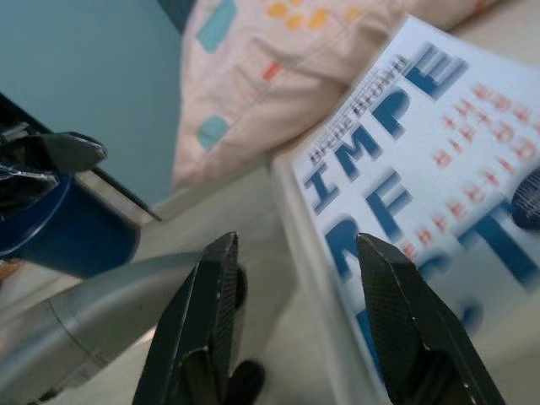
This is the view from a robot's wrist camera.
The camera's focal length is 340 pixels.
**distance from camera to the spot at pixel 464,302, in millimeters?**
137 millimeters, roughly.

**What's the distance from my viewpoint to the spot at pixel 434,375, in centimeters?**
The camera is 6.9 centimeters from the spot at pixel 434,375.

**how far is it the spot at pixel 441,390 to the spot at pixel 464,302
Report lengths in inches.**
It's about 3.2 inches.

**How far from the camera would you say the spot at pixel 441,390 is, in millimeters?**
About 68 millimeters from the camera.

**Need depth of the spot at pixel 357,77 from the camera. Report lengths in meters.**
0.292 meters, roughly.

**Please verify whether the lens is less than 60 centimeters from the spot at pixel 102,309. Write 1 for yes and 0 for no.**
1

